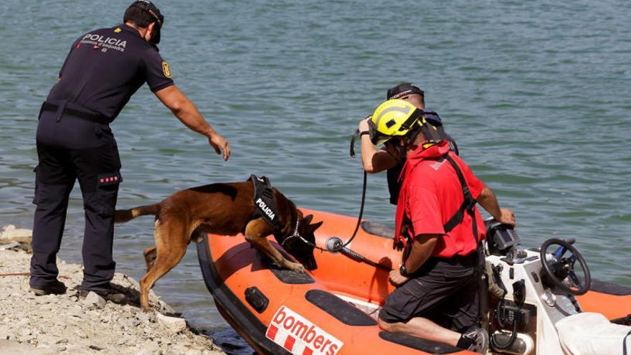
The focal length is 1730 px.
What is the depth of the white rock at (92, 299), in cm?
1108.7
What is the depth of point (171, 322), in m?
11.521
